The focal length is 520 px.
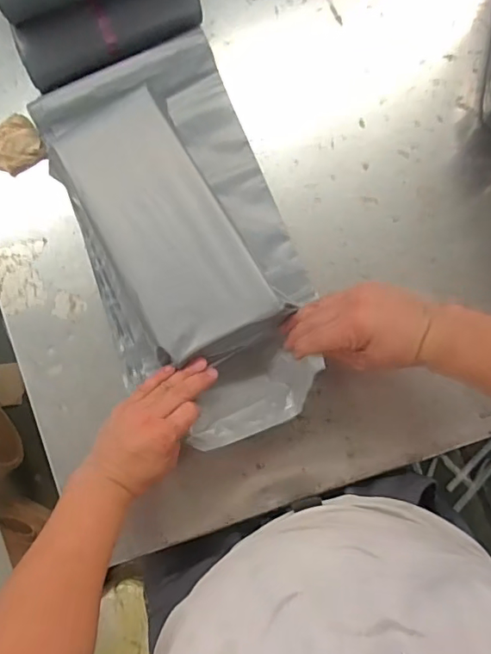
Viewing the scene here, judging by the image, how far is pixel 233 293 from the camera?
21.95 inches

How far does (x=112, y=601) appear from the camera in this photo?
1.080 metres

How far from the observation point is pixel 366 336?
51.4 centimetres

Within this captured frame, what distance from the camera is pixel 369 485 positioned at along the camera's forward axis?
61.4cm

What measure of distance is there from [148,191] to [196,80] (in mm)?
210

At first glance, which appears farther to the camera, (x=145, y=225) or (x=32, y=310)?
(x=32, y=310)

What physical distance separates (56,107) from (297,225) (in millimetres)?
350

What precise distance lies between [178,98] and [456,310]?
17.38 inches

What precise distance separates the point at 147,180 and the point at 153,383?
8.95 inches

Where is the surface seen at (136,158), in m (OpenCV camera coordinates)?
(-0.125, -0.187, 0.591)

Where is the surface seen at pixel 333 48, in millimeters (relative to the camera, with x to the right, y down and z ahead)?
(114, -369, 746)

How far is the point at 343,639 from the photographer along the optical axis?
0.848 feet

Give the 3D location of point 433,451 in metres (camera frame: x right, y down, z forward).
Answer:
(0.222, 0.152, 0.630)

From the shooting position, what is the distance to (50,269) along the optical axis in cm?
68.4

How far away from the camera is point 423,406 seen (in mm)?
646

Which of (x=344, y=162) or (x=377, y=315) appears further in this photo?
(x=344, y=162)

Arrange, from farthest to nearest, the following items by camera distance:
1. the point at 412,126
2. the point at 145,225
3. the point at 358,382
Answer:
the point at 412,126 > the point at 358,382 > the point at 145,225

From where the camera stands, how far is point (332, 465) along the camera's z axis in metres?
0.634

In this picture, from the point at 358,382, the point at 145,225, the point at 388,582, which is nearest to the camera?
the point at 388,582

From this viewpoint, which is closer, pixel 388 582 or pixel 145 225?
pixel 388 582

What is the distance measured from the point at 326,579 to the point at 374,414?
1.139ft

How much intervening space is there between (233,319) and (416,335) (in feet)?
0.595

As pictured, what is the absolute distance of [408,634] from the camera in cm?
24.9
